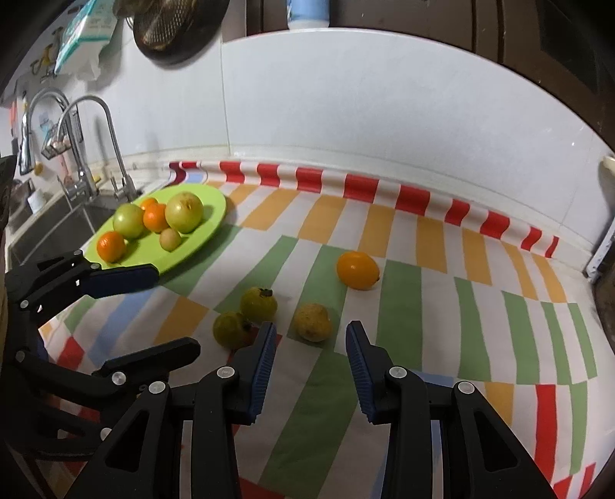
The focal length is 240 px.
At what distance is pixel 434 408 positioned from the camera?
6.3 cm

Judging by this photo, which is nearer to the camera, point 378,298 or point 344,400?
point 344,400

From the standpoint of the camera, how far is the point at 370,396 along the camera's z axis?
0.239 feet

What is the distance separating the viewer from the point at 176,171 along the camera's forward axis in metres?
0.400

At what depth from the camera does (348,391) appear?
14.4cm

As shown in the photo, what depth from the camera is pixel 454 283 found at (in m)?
0.214

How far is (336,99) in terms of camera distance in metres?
0.256

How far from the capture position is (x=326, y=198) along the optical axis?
32.9 centimetres

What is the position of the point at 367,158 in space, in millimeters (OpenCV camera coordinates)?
(79, -148, 302)

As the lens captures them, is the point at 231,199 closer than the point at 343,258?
No

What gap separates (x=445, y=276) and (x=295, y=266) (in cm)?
15.8

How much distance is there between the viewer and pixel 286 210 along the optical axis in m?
0.303

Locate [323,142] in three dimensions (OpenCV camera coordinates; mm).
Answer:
(18, -173, 307)

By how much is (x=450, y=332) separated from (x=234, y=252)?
22.6cm

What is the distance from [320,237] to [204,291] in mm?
136

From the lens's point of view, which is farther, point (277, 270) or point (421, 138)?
point (421, 138)

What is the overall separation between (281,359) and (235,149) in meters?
0.345

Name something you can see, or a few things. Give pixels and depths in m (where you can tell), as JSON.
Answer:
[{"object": "yellowish fruit", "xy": [312, 322], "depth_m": 0.162}, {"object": "sink", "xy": [58, 226]}, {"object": "orange fruit", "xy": [358, 269], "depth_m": 0.197}, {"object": "striped cloth", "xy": [403, 299], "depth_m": 0.202}]
